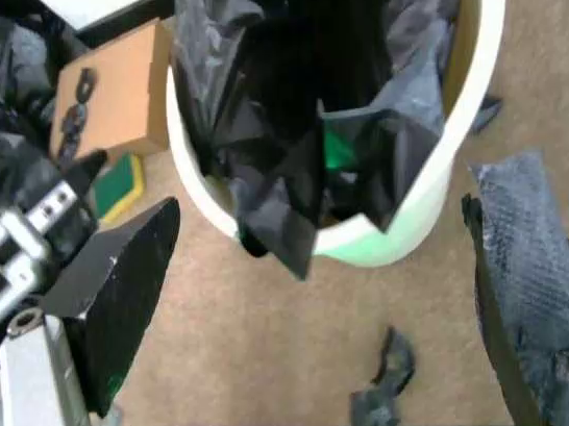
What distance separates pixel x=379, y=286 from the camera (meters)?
~0.458 meters.
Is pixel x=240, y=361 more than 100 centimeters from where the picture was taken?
Nope.
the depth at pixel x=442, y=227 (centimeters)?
~44.1 centimeters.
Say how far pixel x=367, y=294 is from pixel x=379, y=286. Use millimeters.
~18 millimeters.
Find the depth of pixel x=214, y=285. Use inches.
~22.4 inches.
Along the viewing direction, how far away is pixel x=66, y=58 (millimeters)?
~775 millimeters.
